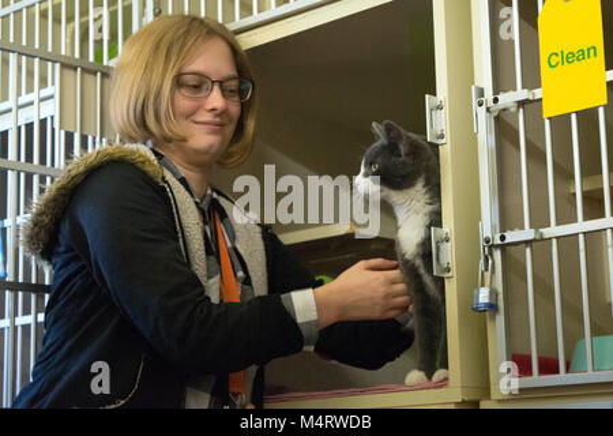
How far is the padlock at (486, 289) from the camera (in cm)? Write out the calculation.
Opposite edges: (489, 260), (490, 311)
Physical size ≈ 6.9 cm
Apparent size = sqrt((490 - 489)^2 + (311 - 260)^2) = 51 px
Focal length ≈ 890 px
Depth = focal length * physical size / apparent size = 890 * 6.9 / 51 = 120.4 cm
